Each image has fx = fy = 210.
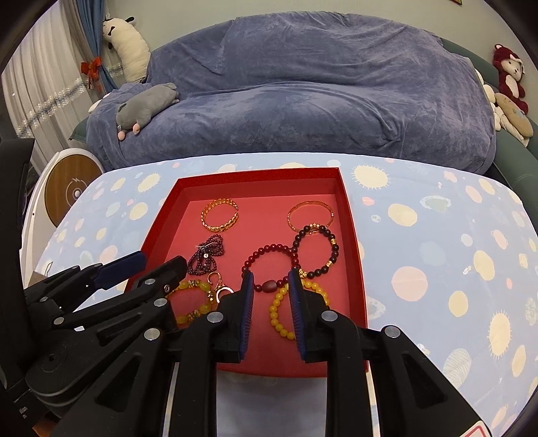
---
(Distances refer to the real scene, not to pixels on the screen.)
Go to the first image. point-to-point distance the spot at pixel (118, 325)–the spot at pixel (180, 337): 29 mm
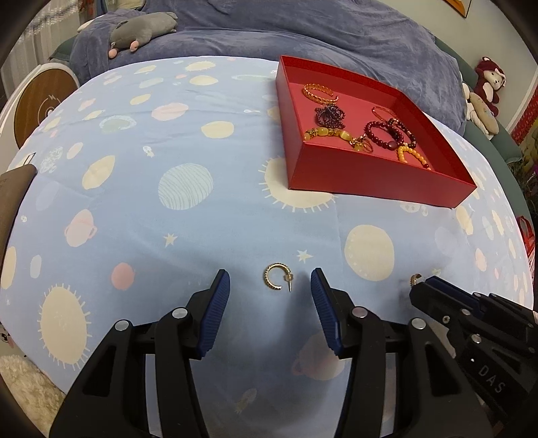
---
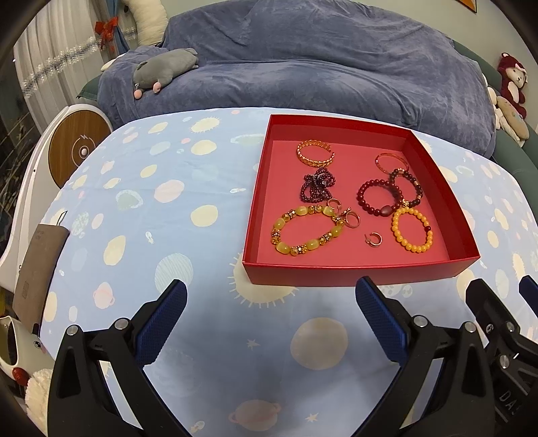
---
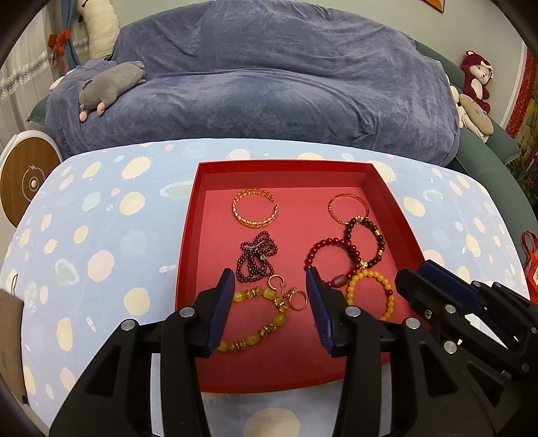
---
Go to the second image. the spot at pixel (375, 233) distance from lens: 159 mm
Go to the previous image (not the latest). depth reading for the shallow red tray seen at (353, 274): 151 mm
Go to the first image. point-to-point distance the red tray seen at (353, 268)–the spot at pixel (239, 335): 149 mm
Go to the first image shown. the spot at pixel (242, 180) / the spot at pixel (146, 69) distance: 1674 mm
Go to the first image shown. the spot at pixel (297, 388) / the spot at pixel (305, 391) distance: 8 mm
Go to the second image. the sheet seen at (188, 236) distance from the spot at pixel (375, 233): 147 mm
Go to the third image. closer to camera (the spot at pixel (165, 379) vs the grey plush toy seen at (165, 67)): the spot at pixel (165, 379)
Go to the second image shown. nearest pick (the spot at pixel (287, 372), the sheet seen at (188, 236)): the spot at pixel (287, 372)
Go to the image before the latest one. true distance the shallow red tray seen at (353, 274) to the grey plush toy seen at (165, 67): 1169 mm
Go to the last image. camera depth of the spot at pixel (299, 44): 797 mm
